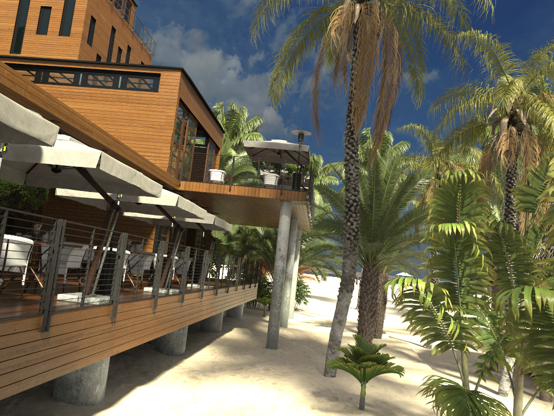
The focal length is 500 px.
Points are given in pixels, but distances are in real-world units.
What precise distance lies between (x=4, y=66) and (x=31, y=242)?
2.86 metres

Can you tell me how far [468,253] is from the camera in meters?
6.24

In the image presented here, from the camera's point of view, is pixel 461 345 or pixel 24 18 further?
pixel 24 18

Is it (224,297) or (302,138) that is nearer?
(224,297)

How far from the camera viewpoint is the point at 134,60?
1317 inches

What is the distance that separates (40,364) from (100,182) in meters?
3.85

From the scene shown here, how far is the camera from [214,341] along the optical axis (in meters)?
16.0

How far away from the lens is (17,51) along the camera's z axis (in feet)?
87.4

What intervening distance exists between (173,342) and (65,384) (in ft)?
17.3

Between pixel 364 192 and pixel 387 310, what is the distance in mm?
33061

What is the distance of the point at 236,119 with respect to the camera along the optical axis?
43.2 meters

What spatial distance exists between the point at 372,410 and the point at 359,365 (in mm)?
1035

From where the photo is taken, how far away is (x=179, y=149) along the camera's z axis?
1822cm

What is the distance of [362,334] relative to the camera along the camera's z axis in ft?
46.3

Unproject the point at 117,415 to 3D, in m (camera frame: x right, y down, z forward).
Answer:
(-2.38, 3.10, 7.58)

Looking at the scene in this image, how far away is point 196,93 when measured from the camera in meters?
19.2

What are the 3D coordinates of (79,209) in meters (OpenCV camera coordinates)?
(-6.53, 0.05, 16.72)

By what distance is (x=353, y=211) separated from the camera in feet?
42.7

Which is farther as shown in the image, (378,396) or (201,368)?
(201,368)

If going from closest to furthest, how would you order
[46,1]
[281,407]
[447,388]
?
[447,388] → [281,407] → [46,1]

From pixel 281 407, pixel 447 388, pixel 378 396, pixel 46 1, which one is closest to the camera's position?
pixel 447 388

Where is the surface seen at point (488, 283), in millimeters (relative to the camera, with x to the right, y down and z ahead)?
(2721, 968, 6513)

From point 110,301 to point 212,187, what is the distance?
1003 cm
